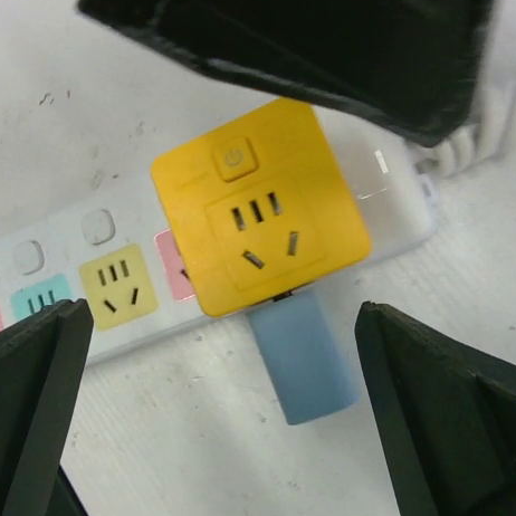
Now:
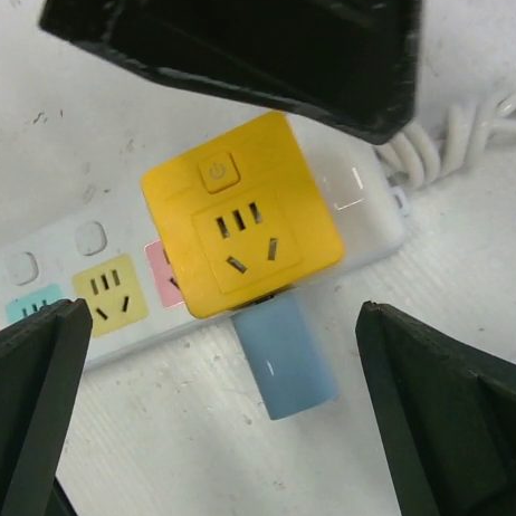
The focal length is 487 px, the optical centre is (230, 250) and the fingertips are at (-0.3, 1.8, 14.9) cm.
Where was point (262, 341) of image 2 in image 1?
[278, 339]
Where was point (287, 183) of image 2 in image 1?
[310, 172]
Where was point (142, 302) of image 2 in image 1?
[152, 294]
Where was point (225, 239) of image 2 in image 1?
[240, 232]
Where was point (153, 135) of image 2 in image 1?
[164, 118]
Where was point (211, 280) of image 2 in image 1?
[225, 276]
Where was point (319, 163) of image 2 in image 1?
[343, 149]
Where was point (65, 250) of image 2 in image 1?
[72, 239]
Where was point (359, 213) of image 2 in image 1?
[384, 204]
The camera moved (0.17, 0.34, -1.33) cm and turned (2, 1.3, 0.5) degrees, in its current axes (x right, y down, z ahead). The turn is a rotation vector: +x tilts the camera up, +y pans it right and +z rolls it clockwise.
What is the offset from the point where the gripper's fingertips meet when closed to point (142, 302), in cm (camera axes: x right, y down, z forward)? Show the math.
In image 1: (152, 294)
Lens distortion: small
Without the rotation = (152, 294) rotated by (-2, -1.3, -0.5) degrees = (141, 312)
Shift in y = 312 - 302 = 10 px
Pixels from centre = 312 - 250 = 62 px
Depth = (focal length * move down - pixels from centre * move ahead) / shift = (487 * 0.34 - 62 * (-1.33)) / 10 = (165.58 - (-82.46)) / 10 = 248.04 / 10 = 24.8 cm
Right of the camera = (x - centre x) * depth / focal length = (142 - 230) * 24.8 / 487 = -4.5 cm
Down from the camera = (y - centre y) * depth / focal length = (302 - 250) * 24.8 / 487 = 2.6 cm
From the fingertips = (right, down, depth) - fingertips = (-4.5, 2.6, 24.8) - (-0.3, 1.8, 14.9) = (-4.2, 0.8, 9.9) cm
If I closed now, would that point be between the fingertips? no
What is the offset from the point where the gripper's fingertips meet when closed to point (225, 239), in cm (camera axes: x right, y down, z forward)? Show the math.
In image 1: (240, 232)
Lens distortion: small
Without the rotation = (240, 232) rotated by (-2, -1.3, -0.5) degrees = (229, 249)
Shift in y = 249 - 239 = 10 px
Pixels from centre = 249 - 250 = -1 px
Depth = (focal length * move down - pixels from centre * move ahead) / shift = (487 * 0.34 - (-1) * (-1.33)) / 10 = (165.58 - 1.33) / 10 = 164.25 / 10 = 16.4 cm
Right of the camera = (x - centre x) * depth / focal length = (225 - 230) * 16.4 / 487 = -0.2 cm
Down from the camera = (y - centre y) * depth / focal length = (239 - 250) * 16.4 / 487 = -0.4 cm
From the fingertips = (right, down, depth) - fingertips = (-0.2, -0.4, 16.4) - (-0.3, 1.8, 14.9) = (0.1, -2.2, 1.5) cm
If I closed now, would that point be between the fingertips? no
